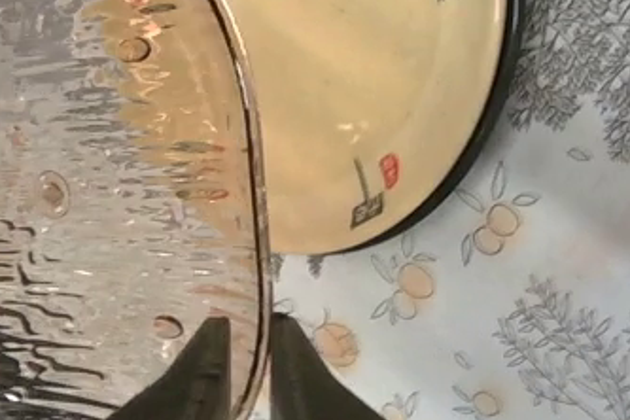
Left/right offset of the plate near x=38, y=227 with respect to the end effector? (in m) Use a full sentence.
The horizontal offset in the image from the tool tip to the plate near x=38, y=227 is 0.06 m left.
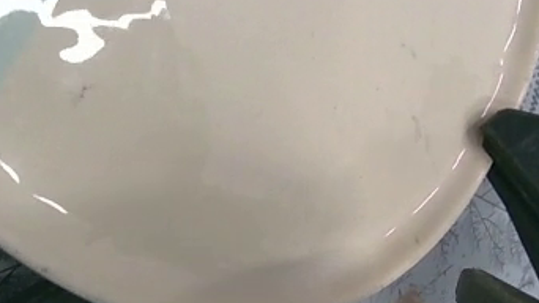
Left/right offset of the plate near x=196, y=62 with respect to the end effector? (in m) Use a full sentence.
The horizontal offset in the image from the tool tip to the plate near x=196, y=62 is 0.02 m left.
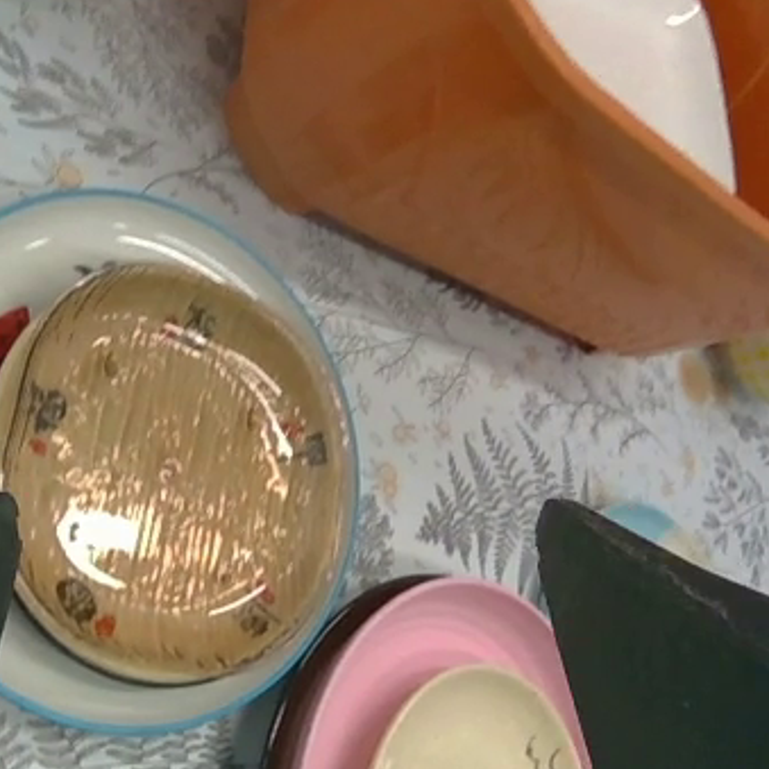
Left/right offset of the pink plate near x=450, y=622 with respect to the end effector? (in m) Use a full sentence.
The horizontal offset in the image from the tool tip to the pink plate near x=450, y=622 is 0.08 m right.
